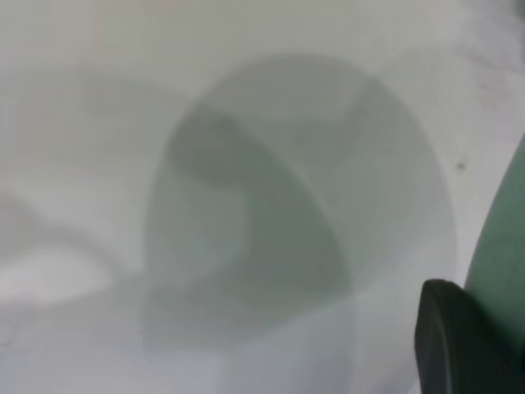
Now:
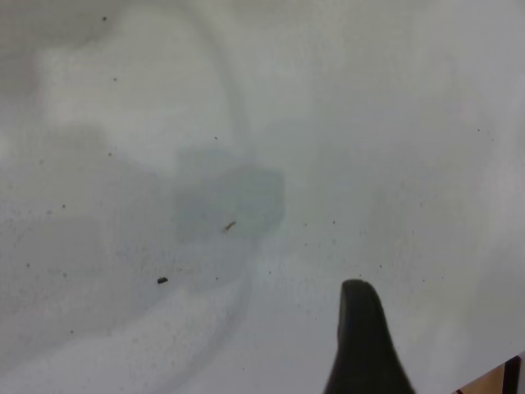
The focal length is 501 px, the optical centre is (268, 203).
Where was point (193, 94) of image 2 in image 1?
[102, 375]
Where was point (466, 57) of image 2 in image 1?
[359, 267]
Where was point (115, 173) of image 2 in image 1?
out of view
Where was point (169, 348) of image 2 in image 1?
out of view
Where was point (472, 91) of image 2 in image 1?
[374, 293]
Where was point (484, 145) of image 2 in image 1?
[399, 337]
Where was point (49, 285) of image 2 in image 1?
out of view
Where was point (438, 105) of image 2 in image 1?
[345, 314]
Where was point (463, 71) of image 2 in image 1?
[360, 279]
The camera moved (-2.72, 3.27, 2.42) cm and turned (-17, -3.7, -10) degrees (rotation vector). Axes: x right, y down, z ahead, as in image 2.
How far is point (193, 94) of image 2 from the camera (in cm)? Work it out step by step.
Same point in image 1: (102, 375)
Lens distortion: small
Corrected for the turn = (102, 375) rotated by (17, 3.7, 10) degrees = (131, 193)
Shift in y = 193 - 94 = 99 px
Pixels from centre = 193 - 203 = -10 px
Depth = (focal length × move down - pixels from centre × move ahead) / shift = (501 × 3.27 - (-10) × 2.42) / 99 = (1638.27 - (-24.2)) / 99 = 1662.47 / 99 = 16.8 cm
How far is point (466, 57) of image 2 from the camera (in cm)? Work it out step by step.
Same point in image 1: (359, 267)
Lens distortion: small
Corrected for the turn = (359, 267) rotated by (17, 3.7, 10) degrees = (393, 136)
Shift in y = 136 - 57 = 79 px
Pixels from centre = 136 - 203 = -67 px
Depth = (focal length × move down - pixels from centre × move ahead) / shift = (501 × 3.27 - (-67) × 2.42) / 79 = (1638.27 - (-162.14)) / 79 = 1800.41 / 79 = 22.8 cm
